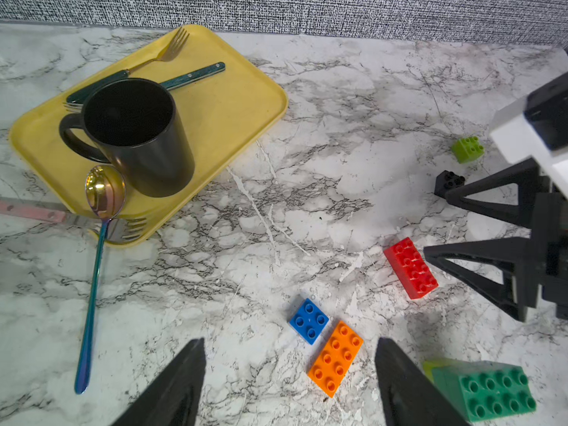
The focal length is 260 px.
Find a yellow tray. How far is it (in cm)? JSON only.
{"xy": [230, 111], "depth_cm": 36.3}
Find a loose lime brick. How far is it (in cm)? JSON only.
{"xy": [468, 149], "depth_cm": 38.6}
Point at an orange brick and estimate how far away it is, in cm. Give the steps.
Position in the image: (336, 356)
Endpoints: (321, 350), (349, 367)
Size in pixels = √((349 − 321)² + (367 − 350)²) = 33 px
Actual size ≈ 3.3 cm
Distance = focal length × actual size / size in pixels = 260 × 3.3 / 33 = 26.0 cm
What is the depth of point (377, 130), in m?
0.396
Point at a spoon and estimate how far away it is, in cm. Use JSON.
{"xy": [104, 191], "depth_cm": 26.7}
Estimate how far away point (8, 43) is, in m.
0.359
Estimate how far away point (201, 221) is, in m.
0.304
